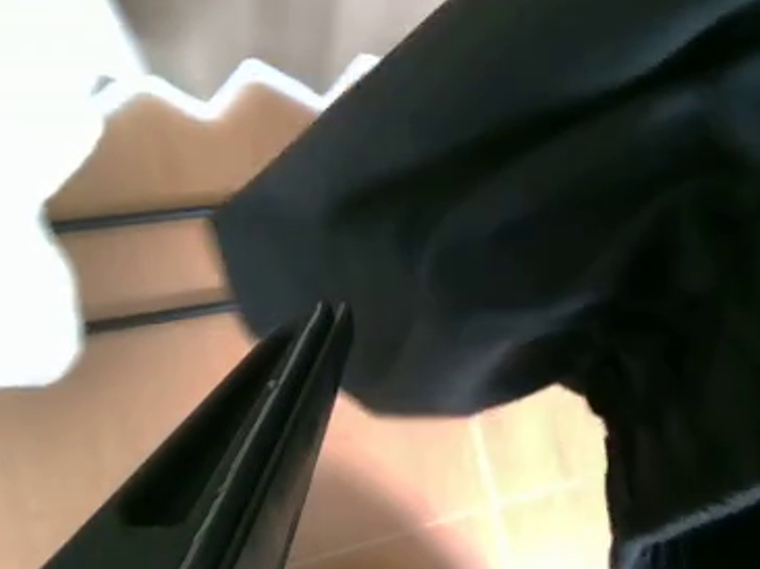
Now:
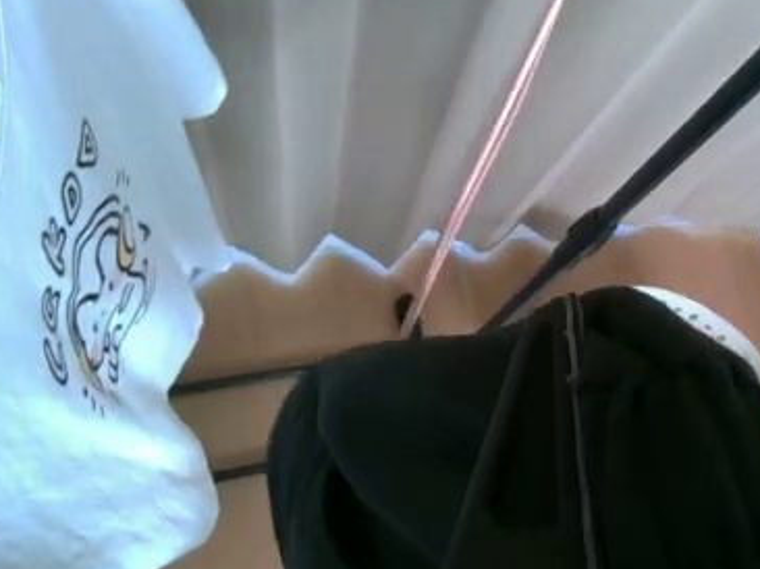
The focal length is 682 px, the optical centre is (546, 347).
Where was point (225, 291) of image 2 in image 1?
[128, 122]
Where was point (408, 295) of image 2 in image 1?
hidden
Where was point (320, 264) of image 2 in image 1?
[240, 94]
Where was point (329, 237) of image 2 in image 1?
[249, 61]
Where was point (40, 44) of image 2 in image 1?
out of view
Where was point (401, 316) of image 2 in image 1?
hidden
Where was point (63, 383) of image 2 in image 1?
out of view
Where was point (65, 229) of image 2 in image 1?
out of view
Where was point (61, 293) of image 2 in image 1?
out of view
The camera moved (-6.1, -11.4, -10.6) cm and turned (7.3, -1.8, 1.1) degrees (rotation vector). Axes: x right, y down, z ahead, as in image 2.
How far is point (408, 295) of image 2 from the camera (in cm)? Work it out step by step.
Match in image 1: hidden, so can't triangulate
Estimated depth ~ 140.9 cm
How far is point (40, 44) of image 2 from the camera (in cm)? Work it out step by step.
Match in image 1: out of view, so can't triangulate
Estimated depth ~ 32.9 cm
